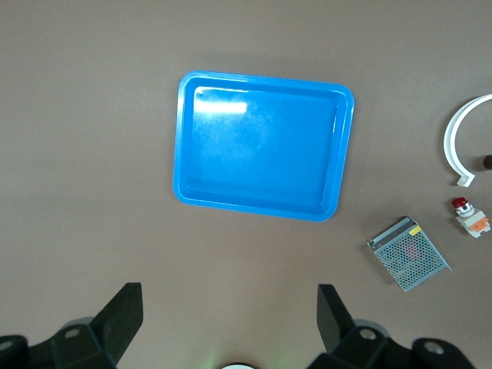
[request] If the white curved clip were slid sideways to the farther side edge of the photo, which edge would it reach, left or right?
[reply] Left
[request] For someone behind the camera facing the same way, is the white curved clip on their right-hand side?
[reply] Yes
